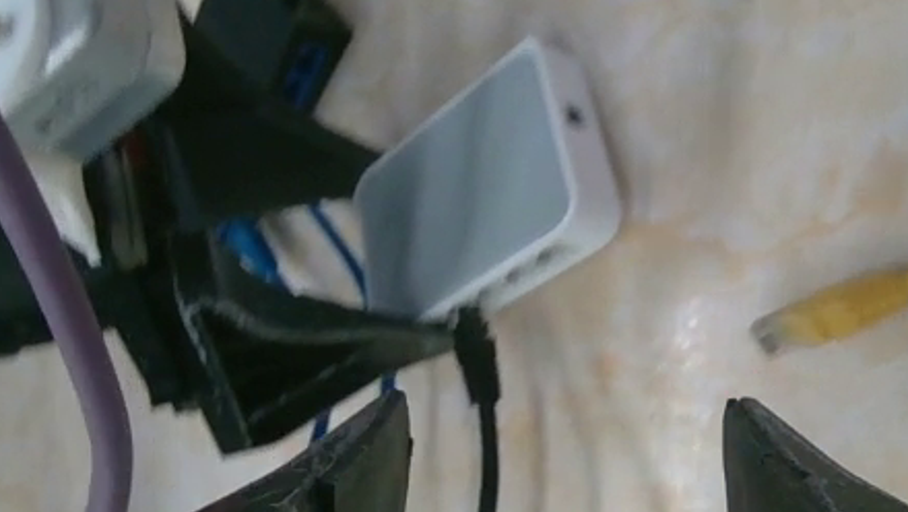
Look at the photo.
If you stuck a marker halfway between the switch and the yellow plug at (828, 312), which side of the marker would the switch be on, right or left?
left

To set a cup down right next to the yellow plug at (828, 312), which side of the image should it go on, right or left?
right

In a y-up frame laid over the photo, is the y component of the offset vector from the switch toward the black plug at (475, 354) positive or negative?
negative

